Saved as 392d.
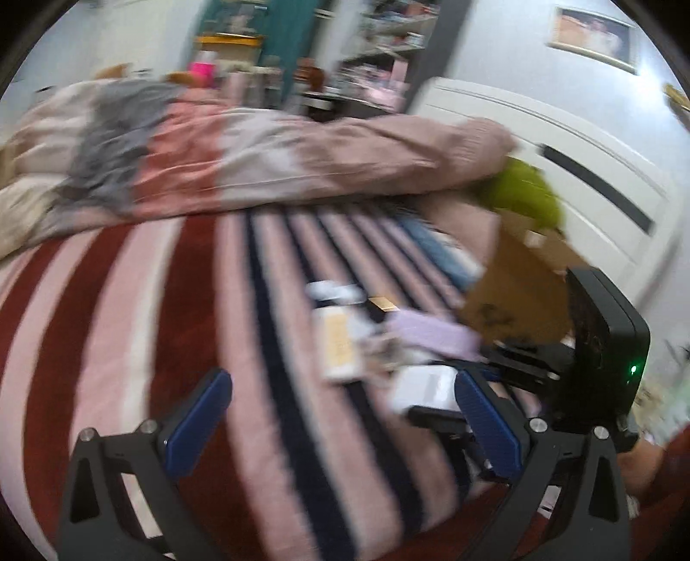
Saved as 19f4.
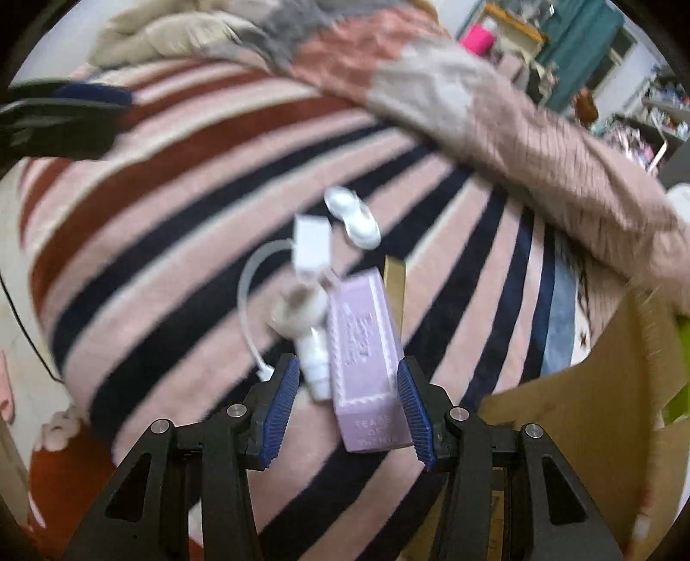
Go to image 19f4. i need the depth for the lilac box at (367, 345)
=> I'd say 5.7in.
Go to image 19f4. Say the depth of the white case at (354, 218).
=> Estimated at 8.7in.
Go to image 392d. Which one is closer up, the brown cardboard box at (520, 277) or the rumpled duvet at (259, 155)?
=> It's the brown cardboard box.
